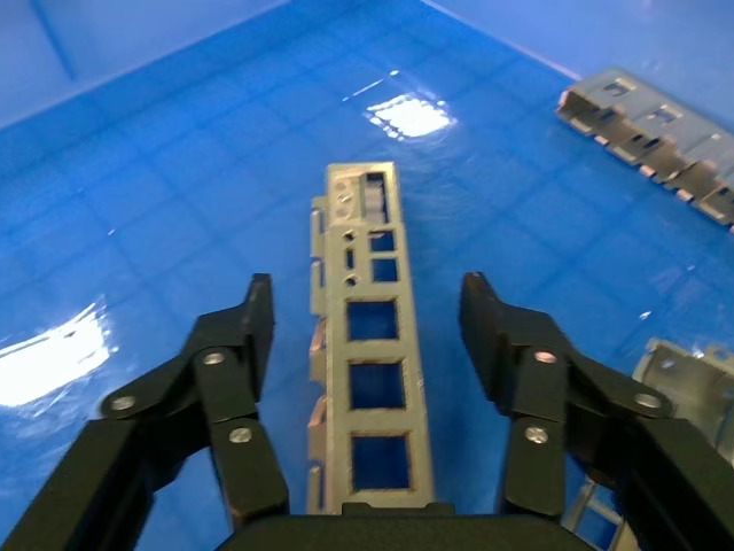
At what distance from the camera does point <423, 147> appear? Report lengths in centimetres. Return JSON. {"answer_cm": 26.0}
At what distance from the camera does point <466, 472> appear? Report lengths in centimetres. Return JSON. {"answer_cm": 17.4}
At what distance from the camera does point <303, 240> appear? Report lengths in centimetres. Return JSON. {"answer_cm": 22.7}
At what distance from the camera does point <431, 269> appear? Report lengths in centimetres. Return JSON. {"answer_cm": 22.0}
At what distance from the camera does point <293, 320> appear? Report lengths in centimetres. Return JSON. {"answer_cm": 20.4}
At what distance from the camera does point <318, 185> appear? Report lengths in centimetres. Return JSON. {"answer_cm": 24.5}
